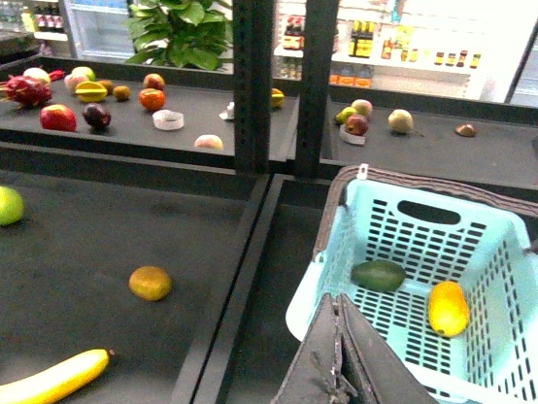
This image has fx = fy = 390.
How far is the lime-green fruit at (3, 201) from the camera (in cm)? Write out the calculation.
True size ≈ 8.3 cm
Edge pixels: (3, 185), (3, 225)
Size in the image = 225 − 185 = 40 px
Depth = focal length × true size ÷ size in the image = 390 × 8.3 ÷ 40 = 80.9 cm
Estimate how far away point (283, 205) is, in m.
0.959
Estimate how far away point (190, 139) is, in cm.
120.3
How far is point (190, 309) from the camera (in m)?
0.670
